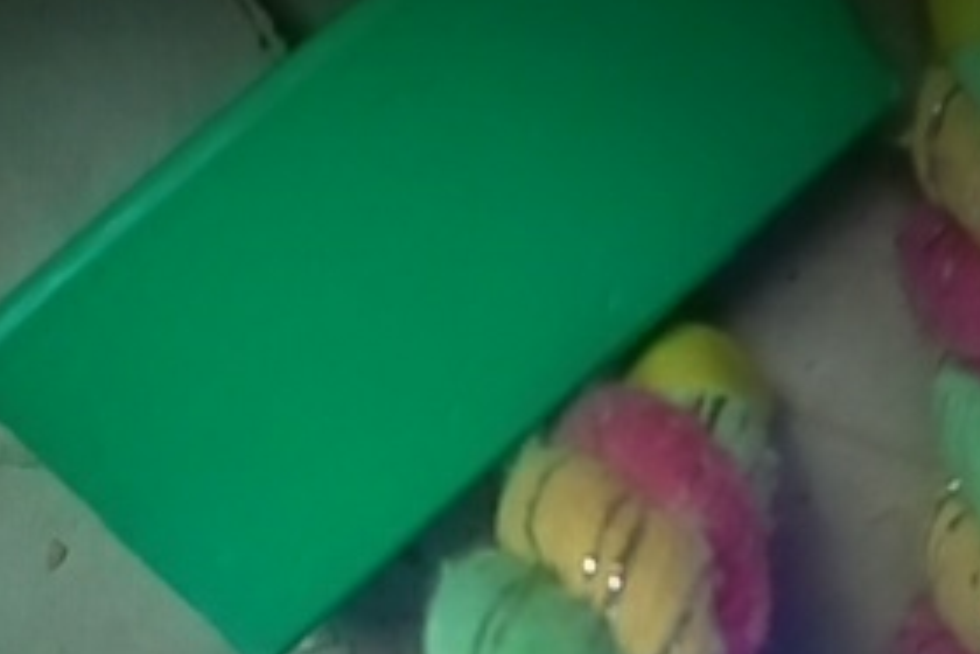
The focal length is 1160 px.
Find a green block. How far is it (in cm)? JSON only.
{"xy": [446, 208], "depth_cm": 7.6}
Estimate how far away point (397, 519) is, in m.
0.078
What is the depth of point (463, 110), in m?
0.076
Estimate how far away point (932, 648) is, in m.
0.086
